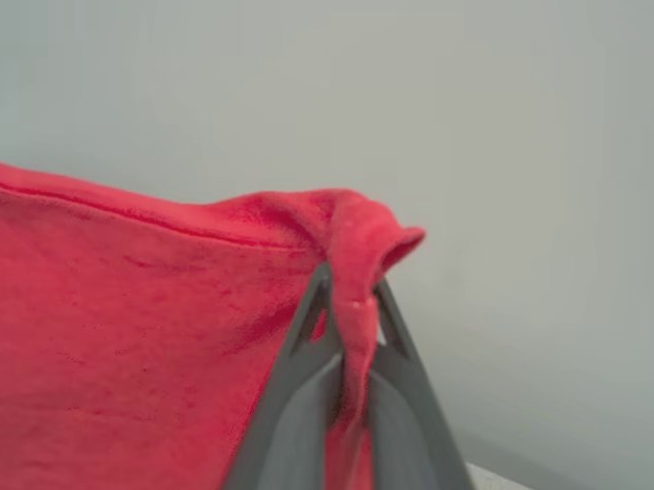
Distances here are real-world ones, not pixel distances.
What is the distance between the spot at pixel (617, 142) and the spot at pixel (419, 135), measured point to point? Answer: 15 cm
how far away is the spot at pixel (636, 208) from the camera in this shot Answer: 39 cm
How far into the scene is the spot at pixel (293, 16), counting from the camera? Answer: 41 cm
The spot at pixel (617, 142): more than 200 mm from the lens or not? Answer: Yes
